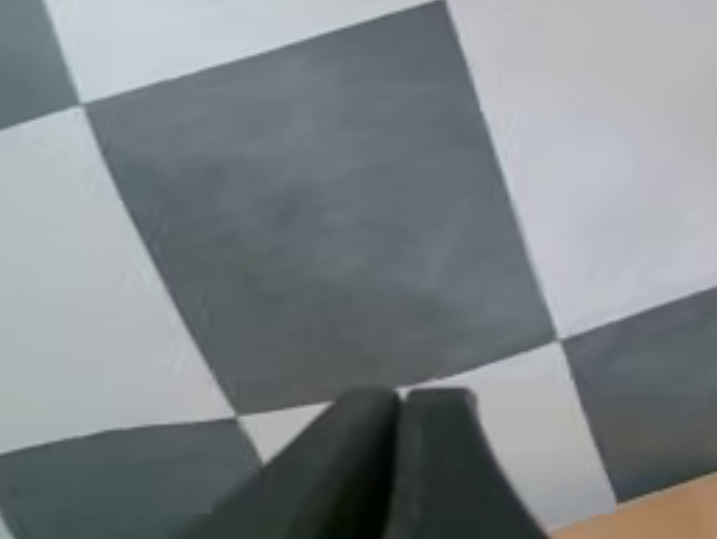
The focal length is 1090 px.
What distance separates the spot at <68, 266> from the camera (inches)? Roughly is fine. about 19 inches
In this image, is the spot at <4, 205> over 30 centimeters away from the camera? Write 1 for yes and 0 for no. 1
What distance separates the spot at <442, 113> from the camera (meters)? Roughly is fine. about 0.46 meters
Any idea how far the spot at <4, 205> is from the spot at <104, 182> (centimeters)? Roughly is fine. about 5 centimeters
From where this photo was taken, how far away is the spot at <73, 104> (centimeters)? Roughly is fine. about 47 centimeters
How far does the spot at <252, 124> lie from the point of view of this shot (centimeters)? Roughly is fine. about 46 centimeters
